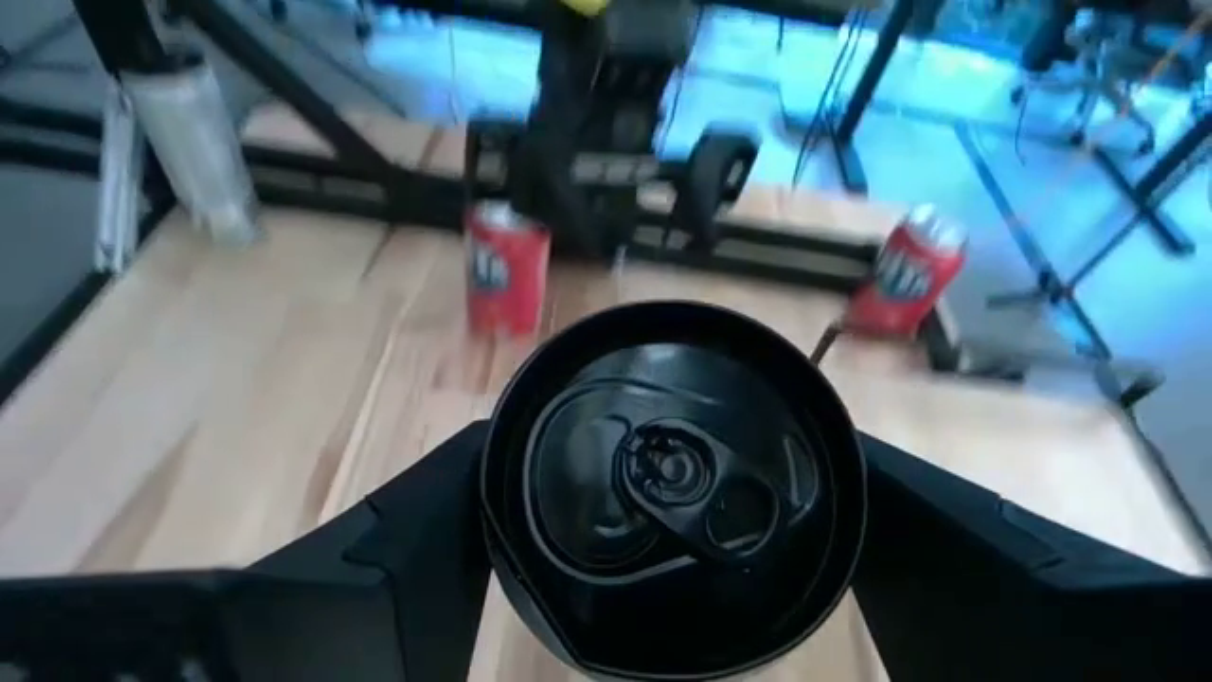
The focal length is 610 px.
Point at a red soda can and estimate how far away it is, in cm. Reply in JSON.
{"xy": [506, 237], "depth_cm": 43.6}
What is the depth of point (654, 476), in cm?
8.5
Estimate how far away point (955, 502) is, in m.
0.074
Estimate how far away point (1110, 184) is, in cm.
277.4
